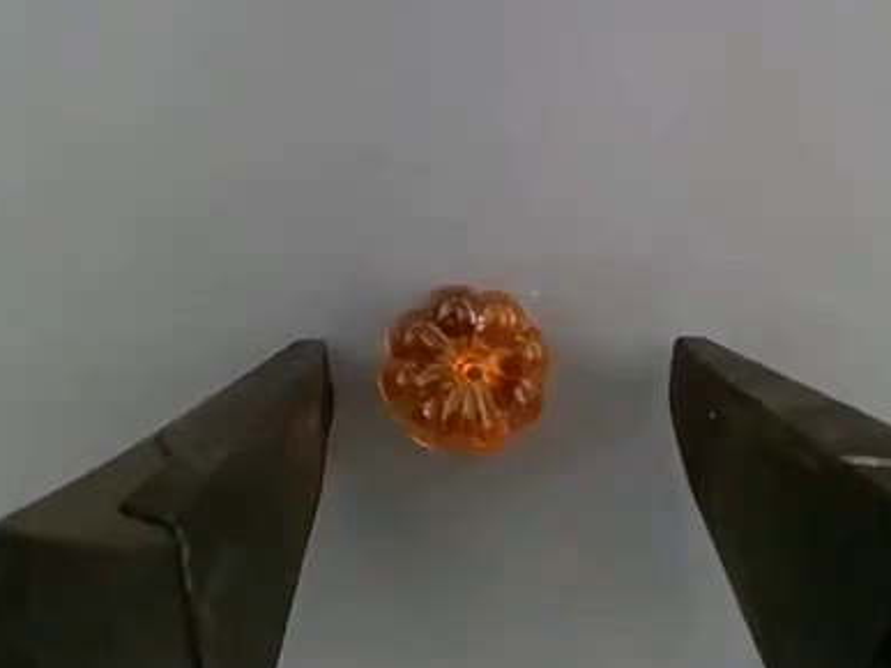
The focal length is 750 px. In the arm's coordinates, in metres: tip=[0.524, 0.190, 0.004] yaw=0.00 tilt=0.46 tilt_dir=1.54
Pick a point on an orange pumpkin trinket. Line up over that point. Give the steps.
Orange pumpkin trinket: pixel (466, 369)
Where the gripper would land: (499, 387)
Gap right in the image ≈ -0.005 m
Gap up in the image ≈ 0.003 m
Image right, in the arm's axes = (cos(yaw), sin(yaw)) = (cos(0.00), sin(0.00)) = (1.000, 0.000)
Image up, in the arm's axes = (-sin(yaw), cos(yaw)) = (0.000, 1.000)
Move = gap right × image right + gap up × image up = -0.005 × (1.000, 0.000) + 0.003 × (0.000, 1.000) = (-0.005, 0.003) m
Target = tip + move = (0.524, 0.190) + (-0.005, 0.003) = (0.519, 0.193) m
Length of the move = √((-0.005)² + 0.003²) = 0.006 m
Already lined up (within 0.02 m)? 0.006 < 0.02, so yes
